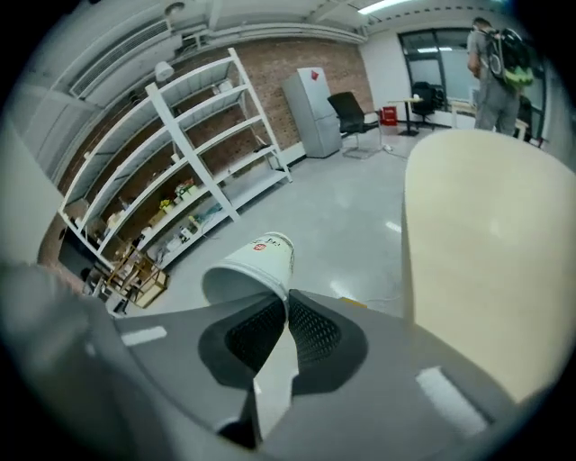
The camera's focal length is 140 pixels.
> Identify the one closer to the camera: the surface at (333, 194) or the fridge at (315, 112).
The surface at (333, 194)
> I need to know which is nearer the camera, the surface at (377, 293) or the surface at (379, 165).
The surface at (377, 293)
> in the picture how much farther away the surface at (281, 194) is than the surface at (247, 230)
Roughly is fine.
About 1 foot
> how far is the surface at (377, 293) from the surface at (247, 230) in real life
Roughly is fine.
About 5 feet
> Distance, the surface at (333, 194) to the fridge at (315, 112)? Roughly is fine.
About 5 feet
